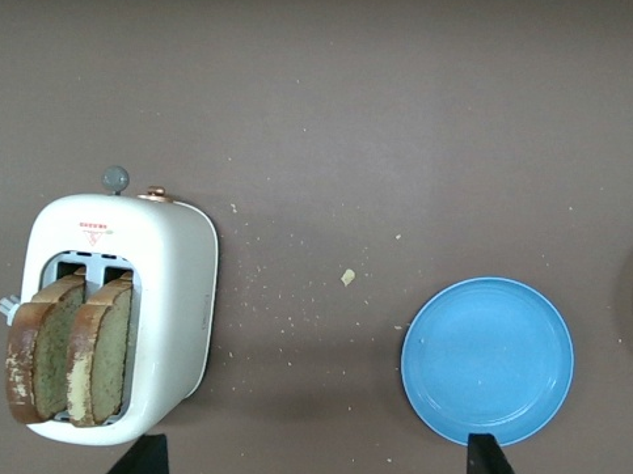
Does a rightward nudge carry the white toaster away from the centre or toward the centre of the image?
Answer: Toward the centre.
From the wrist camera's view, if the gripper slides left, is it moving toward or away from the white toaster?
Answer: Toward.
